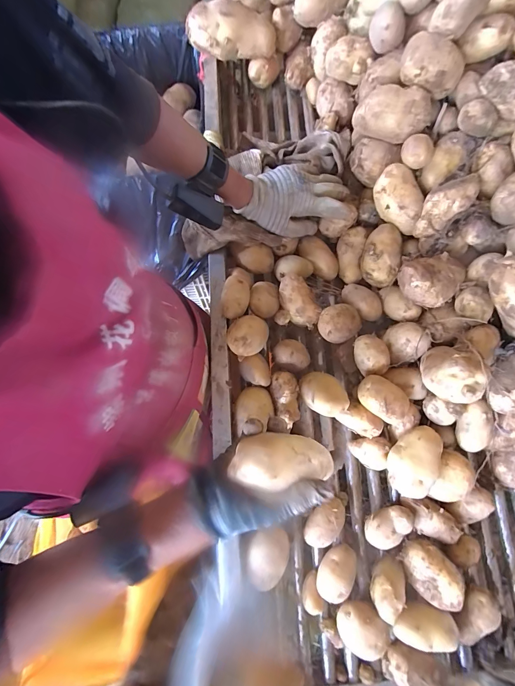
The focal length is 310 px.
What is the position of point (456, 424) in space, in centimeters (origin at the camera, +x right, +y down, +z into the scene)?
(27.8, 11.5, 42.4)

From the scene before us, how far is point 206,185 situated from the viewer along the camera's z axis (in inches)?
16.00

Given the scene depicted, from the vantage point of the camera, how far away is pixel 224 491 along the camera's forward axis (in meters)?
0.303

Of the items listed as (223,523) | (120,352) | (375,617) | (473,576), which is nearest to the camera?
(120,352)

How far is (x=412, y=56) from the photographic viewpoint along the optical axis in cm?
42.8

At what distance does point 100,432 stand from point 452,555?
46.6cm

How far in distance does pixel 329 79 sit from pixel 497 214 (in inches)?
15.48

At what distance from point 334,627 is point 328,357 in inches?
14.33

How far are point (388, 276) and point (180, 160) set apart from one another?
327mm

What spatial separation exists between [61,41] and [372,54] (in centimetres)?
49.8

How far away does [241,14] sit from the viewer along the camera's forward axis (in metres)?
0.554

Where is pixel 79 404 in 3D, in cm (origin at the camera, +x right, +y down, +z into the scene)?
(-12.9, 4.6, 22.3)

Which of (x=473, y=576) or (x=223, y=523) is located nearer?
(x=223, y=523)

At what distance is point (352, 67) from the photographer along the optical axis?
1.723ft

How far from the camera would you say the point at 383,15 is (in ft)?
1.521

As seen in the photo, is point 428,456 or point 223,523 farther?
point 428,456

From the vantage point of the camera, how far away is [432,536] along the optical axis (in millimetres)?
406

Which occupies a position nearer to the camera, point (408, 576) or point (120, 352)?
point (120, 352)

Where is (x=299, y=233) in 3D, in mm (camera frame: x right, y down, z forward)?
(66, -168, 485)

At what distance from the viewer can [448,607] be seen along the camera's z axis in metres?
0.370

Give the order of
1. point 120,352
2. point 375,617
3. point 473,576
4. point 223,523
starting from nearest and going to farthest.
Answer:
1. point 120,352
2. point 223,523
3. point 375,617
4. point 473,576

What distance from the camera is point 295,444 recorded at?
11.53 inches

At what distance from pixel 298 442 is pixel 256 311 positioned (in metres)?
0.225
